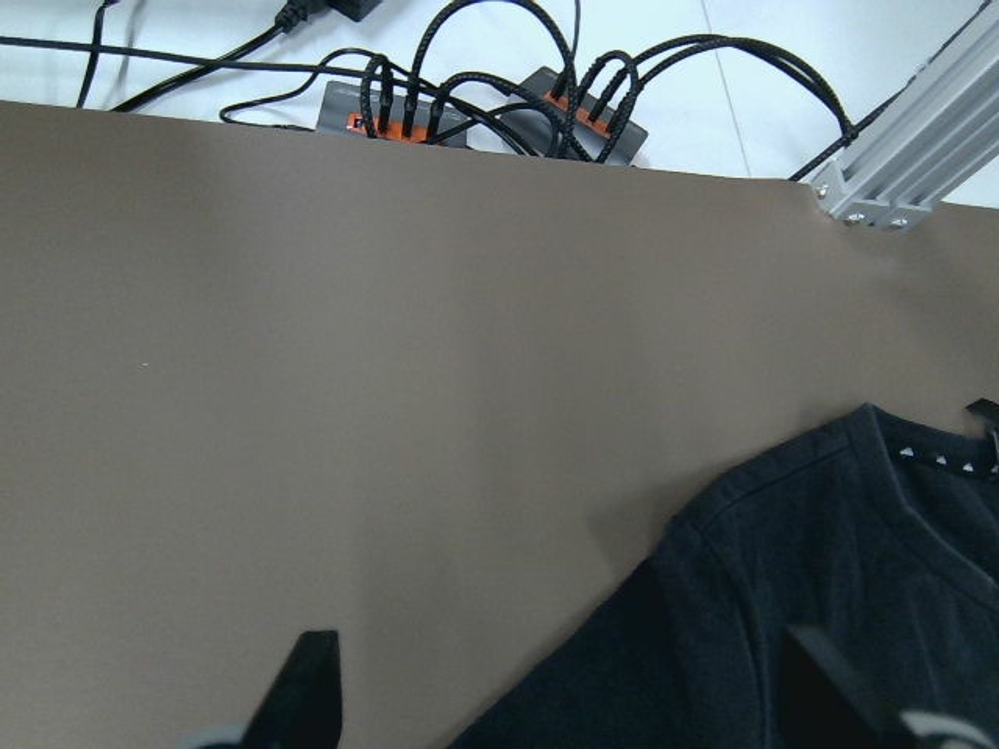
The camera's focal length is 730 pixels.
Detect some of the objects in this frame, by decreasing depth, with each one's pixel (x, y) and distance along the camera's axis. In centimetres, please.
gray cable connector box: [534, 127], 46.8 cm
gray cable connector box: [339, 110], 43.9 cm
black shirt: [876, 529], 35.7 cm

